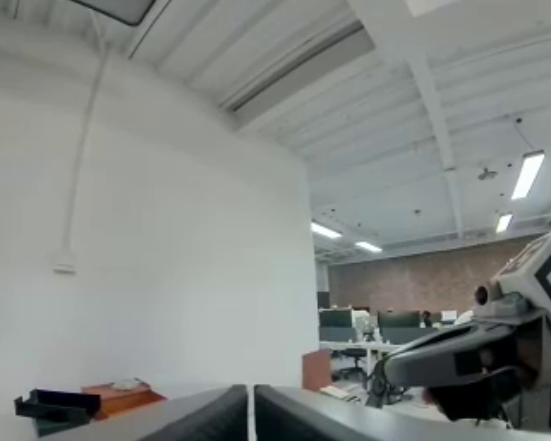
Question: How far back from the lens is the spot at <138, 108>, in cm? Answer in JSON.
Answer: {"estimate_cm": 129.4}

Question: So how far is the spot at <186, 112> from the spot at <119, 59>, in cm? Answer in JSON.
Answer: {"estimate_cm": 51.6}

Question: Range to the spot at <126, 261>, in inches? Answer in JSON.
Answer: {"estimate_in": 41.6}

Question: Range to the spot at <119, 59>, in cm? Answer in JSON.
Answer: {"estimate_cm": 126.1}

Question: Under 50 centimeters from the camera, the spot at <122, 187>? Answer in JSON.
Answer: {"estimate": false}

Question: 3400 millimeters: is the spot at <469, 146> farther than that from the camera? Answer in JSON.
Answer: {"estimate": false}

